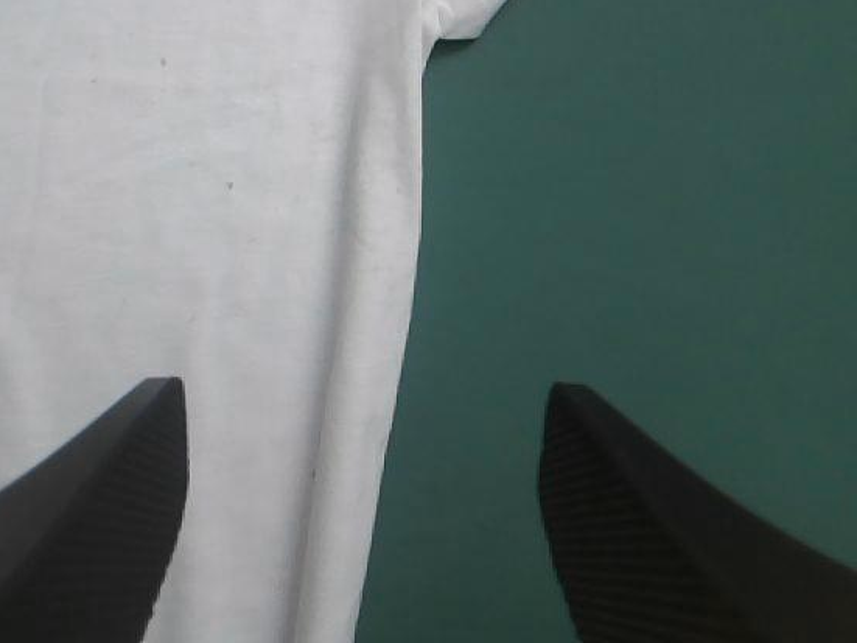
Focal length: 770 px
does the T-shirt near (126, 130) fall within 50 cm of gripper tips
yes
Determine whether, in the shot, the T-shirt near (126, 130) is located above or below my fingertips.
above
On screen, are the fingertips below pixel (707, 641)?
no
